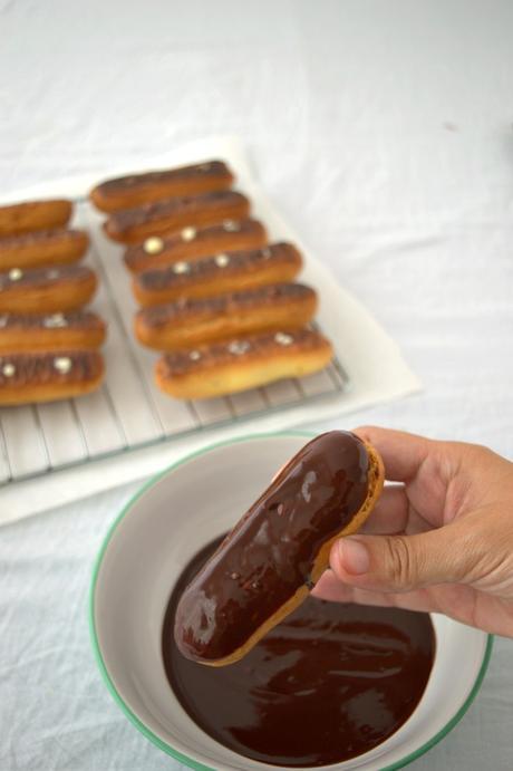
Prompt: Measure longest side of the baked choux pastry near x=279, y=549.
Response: Around 115 mm long.

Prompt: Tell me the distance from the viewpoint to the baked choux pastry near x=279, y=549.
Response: Somewhere near 467 mm.

